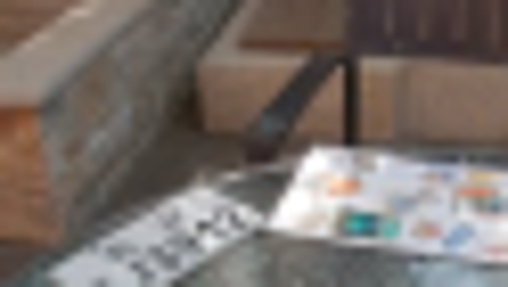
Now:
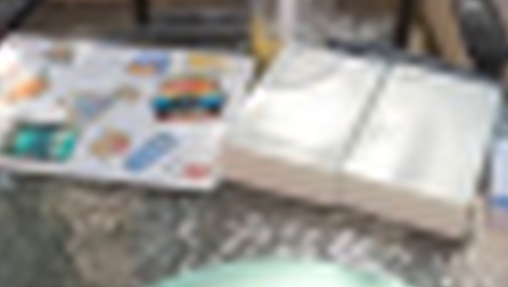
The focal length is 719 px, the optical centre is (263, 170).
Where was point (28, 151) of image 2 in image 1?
[359, 232]
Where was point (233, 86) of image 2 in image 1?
out of view
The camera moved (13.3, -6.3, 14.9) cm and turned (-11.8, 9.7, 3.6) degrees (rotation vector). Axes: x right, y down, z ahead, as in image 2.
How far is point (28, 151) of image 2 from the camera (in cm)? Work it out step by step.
Same point in image 1: (359, 232)
Lens distortion: too large to triangulate
Depth ≈ 45.8 cm
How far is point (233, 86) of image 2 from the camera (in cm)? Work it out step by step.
Same point in image 1: out of view, so can't triangulate
Depth ≈ 51.0 cm
